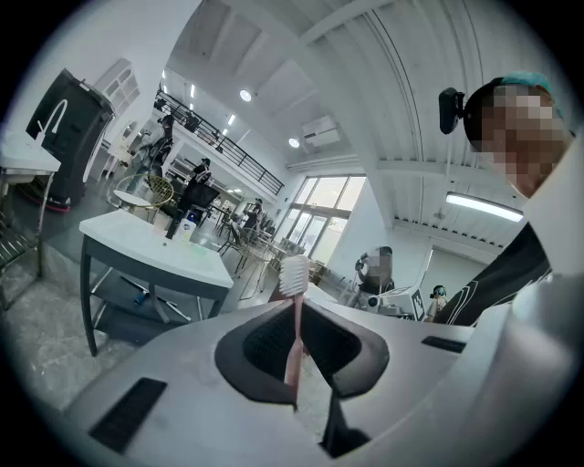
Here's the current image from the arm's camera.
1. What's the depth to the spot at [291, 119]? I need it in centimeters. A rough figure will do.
Around 445 centimeters.
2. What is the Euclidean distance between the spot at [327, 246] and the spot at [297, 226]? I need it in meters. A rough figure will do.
Around 1.82 meters.
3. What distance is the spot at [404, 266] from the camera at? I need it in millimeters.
Around 2446 millimeters.
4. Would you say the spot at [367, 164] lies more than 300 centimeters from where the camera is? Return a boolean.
False
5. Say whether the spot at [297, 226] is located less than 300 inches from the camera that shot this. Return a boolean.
True
